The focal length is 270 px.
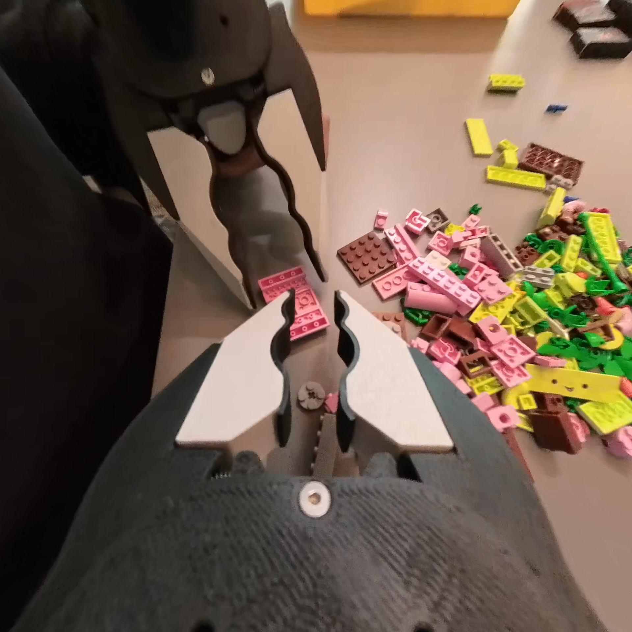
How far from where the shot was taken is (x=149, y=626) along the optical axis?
37 millimetres

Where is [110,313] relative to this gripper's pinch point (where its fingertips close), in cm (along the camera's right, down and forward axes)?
(-11.9, 1.3, 0.1)

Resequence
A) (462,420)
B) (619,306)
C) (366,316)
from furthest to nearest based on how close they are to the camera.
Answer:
(619,306), (366,316), (462,420)

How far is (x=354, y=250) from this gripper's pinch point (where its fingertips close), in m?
0.063

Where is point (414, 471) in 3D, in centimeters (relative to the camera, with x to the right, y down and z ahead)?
(2.2, 3.5, 6.0)

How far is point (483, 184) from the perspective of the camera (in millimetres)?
230

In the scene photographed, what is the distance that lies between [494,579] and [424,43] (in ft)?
1.538

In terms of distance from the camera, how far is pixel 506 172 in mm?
232

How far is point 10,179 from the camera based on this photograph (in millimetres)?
127

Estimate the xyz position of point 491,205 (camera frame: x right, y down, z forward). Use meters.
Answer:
(0.147, -0.092, 0.221)

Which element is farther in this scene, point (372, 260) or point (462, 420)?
point (372, 260)

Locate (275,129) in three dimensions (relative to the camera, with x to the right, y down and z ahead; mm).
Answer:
(-21, -97, 138)

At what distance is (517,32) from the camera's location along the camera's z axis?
32.9 centimetres

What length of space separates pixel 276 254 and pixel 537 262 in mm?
185

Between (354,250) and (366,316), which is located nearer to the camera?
(366,316)

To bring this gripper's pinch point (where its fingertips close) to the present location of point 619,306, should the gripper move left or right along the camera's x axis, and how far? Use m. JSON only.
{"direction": "right", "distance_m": 0.205}

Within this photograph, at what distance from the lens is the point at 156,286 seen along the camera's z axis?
0.189 metres

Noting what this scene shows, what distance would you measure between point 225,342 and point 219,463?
43 millimetres

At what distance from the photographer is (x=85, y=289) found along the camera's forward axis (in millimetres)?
145

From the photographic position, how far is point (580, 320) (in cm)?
16.0

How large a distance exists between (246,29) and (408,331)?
0.584 ft

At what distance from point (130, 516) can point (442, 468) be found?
6.4 centimetres

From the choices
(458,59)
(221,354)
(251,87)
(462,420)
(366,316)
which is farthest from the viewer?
(458,59)

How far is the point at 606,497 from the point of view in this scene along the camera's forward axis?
14.3cm

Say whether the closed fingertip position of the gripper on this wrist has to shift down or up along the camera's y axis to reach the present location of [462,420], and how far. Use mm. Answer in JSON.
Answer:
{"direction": "down", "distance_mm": 41}

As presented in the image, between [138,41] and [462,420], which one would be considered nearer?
[462,420]

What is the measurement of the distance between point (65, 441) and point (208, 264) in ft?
0.412
